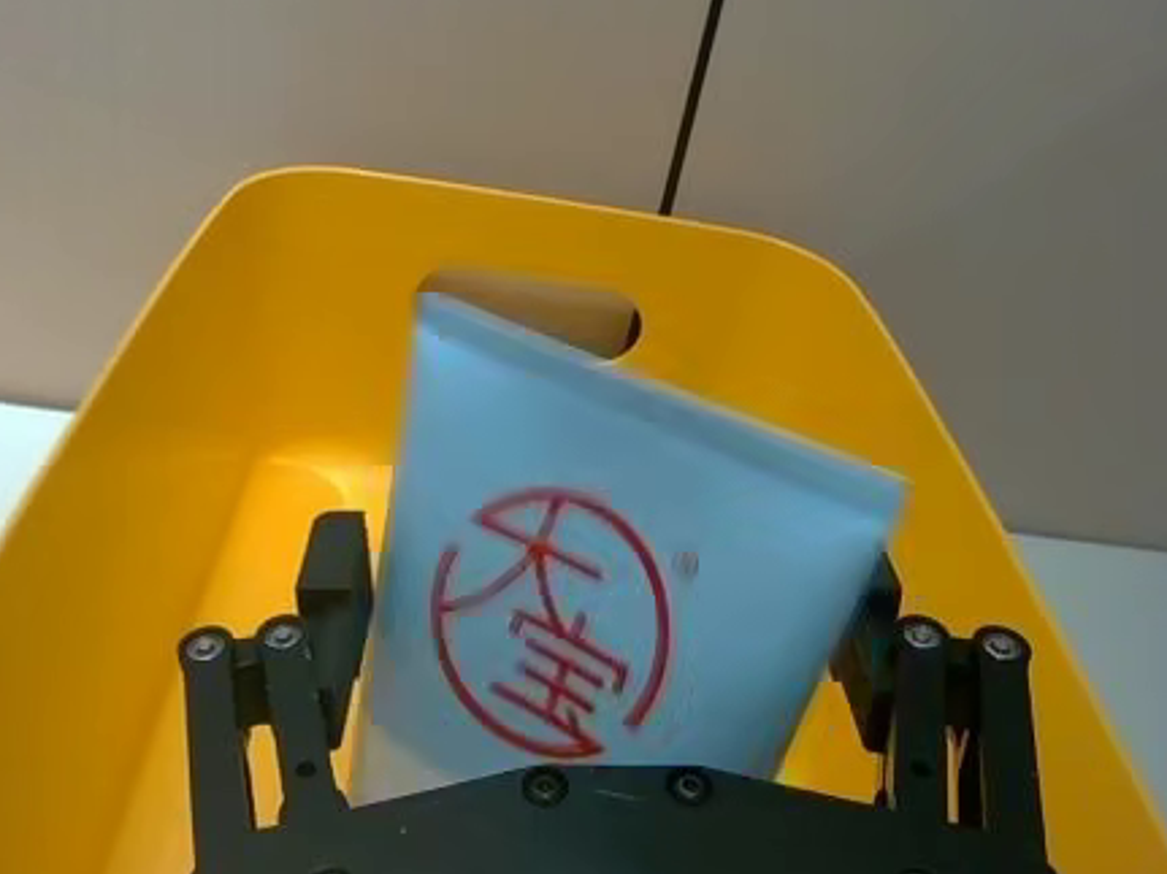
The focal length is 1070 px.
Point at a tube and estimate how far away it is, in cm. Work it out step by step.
Position in the image: (613, 547)
Opposite edges: (385, 542), (855, 603)
Span in pixels = √((855 − 385)² + (603 − 542)²) = 474 px
Real span ≈ 6.8 cm
Depth = focal length × real span / span in pixels = 1070 × 6.8 / 474 = 15.4 cm
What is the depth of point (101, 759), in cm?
24.4
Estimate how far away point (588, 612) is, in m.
0.149
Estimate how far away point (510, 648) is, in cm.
15.2
